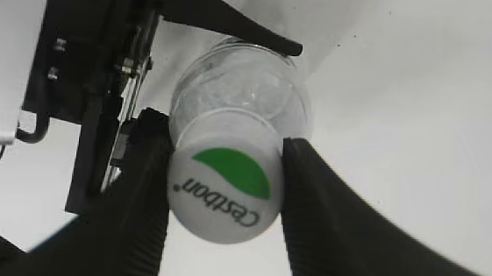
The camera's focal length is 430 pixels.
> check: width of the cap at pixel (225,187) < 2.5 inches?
yes
